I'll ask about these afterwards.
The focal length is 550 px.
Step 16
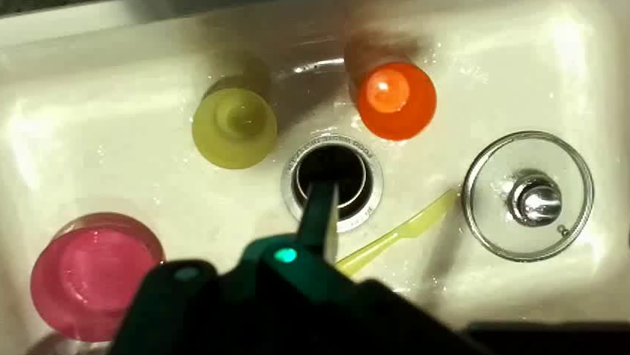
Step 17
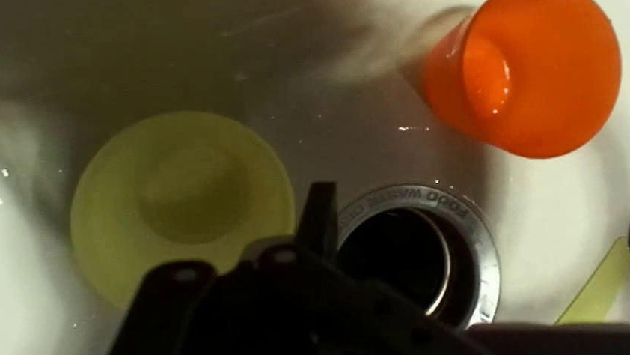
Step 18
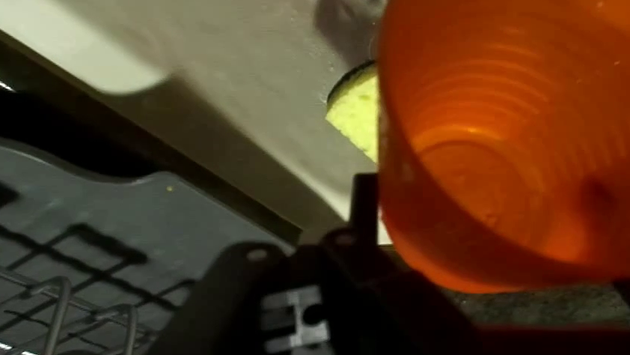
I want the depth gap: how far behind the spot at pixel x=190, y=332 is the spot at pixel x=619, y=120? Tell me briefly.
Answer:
It's 2.7 cm deeper.
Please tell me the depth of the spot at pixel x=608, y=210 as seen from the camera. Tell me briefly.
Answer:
12.9 cm, roughly.
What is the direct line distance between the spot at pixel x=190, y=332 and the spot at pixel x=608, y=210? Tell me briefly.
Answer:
They're about 10.0 cm apart.
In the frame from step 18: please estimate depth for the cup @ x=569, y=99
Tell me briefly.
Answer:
Depth: 13.6 cm.
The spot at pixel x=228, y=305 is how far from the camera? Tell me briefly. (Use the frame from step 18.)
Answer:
The spot at pixel x=228, y=305 sits about 10.3 cm away.
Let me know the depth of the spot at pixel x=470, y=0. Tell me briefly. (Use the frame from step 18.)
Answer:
The depth is 11.8 cm.
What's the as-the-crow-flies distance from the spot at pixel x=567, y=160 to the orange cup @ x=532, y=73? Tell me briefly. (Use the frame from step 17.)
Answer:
Around 6.6 cm.
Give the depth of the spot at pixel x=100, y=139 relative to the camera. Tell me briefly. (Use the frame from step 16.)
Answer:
About 60.2 cm from the camera.
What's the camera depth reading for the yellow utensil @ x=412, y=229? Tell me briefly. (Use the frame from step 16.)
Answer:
I'd say 62.9 cm.
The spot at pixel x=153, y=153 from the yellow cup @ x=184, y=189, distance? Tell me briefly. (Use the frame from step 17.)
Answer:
Just about 3.4 cm.
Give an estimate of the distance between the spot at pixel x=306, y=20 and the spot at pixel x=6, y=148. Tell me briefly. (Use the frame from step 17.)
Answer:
Estimated: 15.5 cm.
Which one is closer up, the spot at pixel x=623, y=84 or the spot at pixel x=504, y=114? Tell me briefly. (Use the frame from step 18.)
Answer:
That's the spot at pixel x=623, y=84.
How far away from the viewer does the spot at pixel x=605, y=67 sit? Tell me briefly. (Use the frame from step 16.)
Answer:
56.7 cm or so.
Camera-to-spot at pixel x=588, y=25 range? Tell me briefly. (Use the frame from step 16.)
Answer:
That's 56.4 cm.
